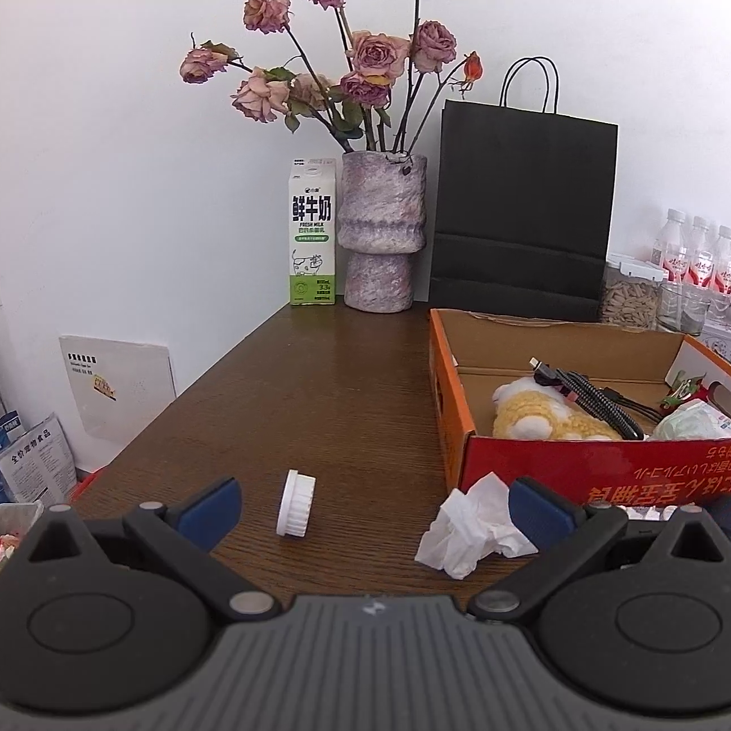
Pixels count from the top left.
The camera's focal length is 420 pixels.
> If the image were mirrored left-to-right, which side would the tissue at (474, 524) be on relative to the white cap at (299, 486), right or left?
left
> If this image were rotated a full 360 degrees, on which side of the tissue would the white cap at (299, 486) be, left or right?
left
